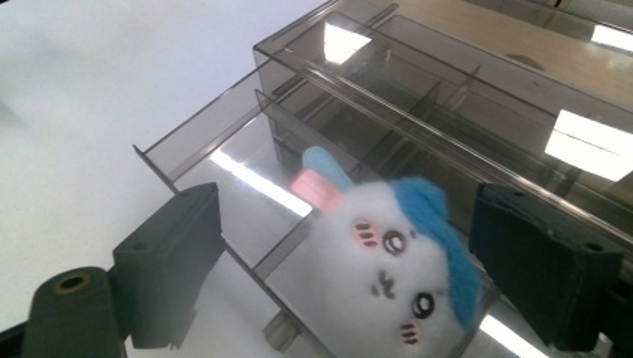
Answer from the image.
From where this photo was taken, how far away is the spot at pixel x=191, y=142?
16.0 centimeters.
What's the distance from my viewpoint to the spot at pixel x=78, y=94?
31.1 centimeters.
The spot at pixel x=297, y=70 and the spot at pixel x=218, y=75: distance?
17.7 centimeters.
What's the distance from my viewpoint to the spot at pixel x=218, y=75?
31.5 centimeters.
Say which is nearer to the lens: the spot at pixel x=297, y=70 or the spot at pixel x=48, y=46.
The spot at pixel x=297, y=70.
What is the distance between the camera and the spot at pixel x=247, y=206?
23.4 centimeters.
Is distance camera to the spot at pixel x=465, y=23 smaller than 20 centimeters?
Nope.
Could you work out the distance between the spot at pixel x=191, y=142 and the spot at pixel x=465, y=23?
35.1 centimeters.
